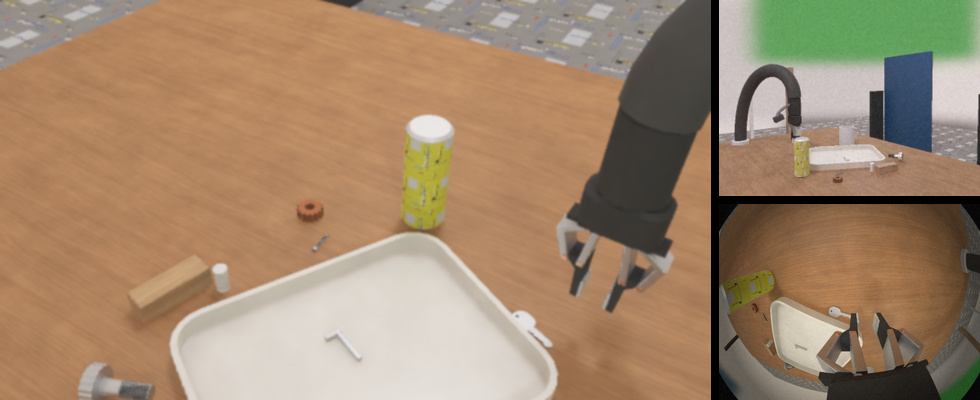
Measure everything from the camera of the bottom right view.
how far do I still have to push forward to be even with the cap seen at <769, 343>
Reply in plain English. 4.3 cm.
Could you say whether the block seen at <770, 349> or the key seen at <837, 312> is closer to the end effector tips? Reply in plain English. The key, it's closer.
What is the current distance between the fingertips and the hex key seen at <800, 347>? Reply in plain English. Something like 24.0 cm.
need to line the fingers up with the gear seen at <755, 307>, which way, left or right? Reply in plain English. Left, I think.
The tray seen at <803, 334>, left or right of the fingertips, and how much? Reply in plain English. I'd say 14.8 cm to the left.
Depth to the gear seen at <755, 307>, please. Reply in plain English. About 18.5 cm.
